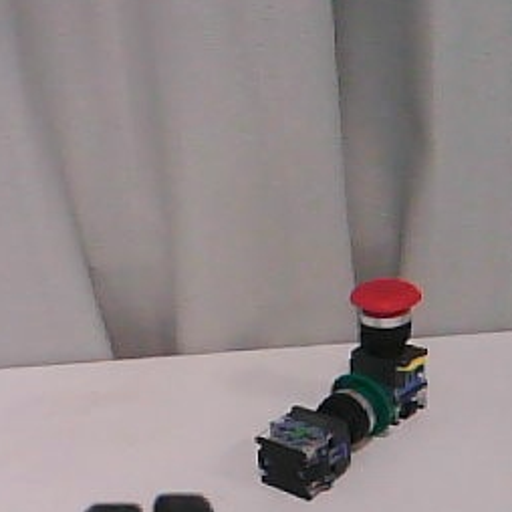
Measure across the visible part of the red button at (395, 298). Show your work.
Physical size ≈ 3.8 cm
Edge pixels: (351, 298), (420, 298)
Size in pixels = 420 − 351 = 69 px
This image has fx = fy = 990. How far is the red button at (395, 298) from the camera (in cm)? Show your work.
Depth = focal length × physical size ÷ size in pixels = 990 × 3.8 ÷ 69 = 54.5 cm
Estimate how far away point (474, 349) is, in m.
0.652
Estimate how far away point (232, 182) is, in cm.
63.4
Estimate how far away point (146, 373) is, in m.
0.671
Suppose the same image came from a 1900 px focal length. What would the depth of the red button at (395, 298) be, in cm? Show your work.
Depth = focal length × physical size ÷ size in pixels = 1900 × 3.8 ÷ 69 = 104.6 cm
